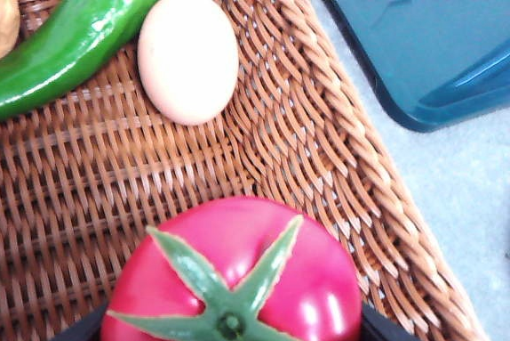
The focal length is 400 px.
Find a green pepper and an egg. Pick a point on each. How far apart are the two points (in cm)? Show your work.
Green pepper: pixel (40, 62), depth ≈ 16.7 cm
Egg: pixel (188, 58), depth ≈ 16.4 cm
Gap in the image plane ≈ 6.1 cm
Depth gap = 16.7 - 16.4 = 0.3 cm
Straight-line distance = sqrt(gap in the image plane^2 + depth gap^2) = sqrt(6.1^2 + 0.3^2) = 6.1 cm
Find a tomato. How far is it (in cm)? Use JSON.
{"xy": [235, 312], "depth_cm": 8.4}
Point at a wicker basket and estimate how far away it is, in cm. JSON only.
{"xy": [49, 231], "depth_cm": 17.1}
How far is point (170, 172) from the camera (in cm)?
18.6
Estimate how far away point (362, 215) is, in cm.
14.9
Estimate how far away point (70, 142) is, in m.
0.181
